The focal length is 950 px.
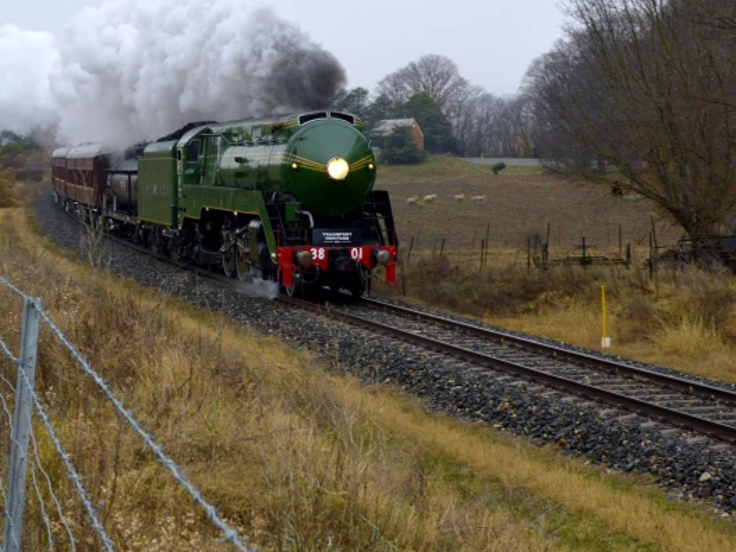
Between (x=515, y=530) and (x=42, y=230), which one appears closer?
(x=515, y=530)

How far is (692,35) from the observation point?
22.7 m

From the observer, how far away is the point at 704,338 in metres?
15.3

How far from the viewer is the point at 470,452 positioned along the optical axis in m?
8.93

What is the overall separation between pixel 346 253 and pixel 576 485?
1032 centimetres

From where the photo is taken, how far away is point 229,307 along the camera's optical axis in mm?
17348

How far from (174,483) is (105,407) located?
1.51 meters

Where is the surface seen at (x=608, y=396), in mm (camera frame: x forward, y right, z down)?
(10666, 2705, 1356)

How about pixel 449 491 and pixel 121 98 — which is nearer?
pixel 449 491

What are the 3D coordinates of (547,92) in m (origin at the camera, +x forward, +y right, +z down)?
(25.84, 4.90, -5.01)

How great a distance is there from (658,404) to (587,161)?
15.4 meters

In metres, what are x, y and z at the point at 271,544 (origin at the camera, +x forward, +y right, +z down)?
(5.05, -0.51, 1.41)

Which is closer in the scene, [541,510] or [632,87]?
[541,510]

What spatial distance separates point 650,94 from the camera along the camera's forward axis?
23.1m

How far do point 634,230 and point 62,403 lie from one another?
36.5 metres

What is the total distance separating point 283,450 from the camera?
614 cm

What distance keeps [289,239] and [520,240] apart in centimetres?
2213

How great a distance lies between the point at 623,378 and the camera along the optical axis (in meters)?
12.1

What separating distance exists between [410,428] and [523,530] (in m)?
3.37

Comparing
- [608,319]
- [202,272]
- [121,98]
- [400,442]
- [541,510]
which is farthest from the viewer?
[121,98]

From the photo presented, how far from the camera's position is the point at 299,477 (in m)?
5.59

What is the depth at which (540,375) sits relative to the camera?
1166cm

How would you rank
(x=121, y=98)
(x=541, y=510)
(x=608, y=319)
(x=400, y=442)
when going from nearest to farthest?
(x=541, y=510) < (x=400, y=442) < (x=608, y=319) < (x=121, y=98)
